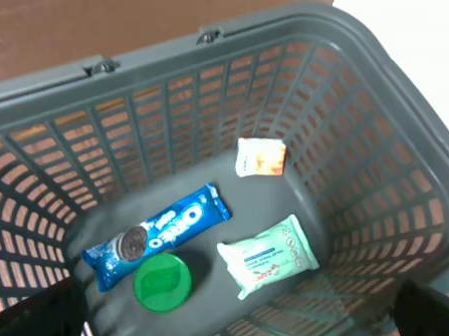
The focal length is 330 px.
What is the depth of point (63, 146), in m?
0.320
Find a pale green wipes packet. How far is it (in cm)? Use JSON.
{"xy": [268, 257], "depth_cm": 46.3}
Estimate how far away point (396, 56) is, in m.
0.587
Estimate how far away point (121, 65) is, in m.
0.281
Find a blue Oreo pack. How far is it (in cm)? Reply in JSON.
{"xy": [117, 257], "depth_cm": 42.5}
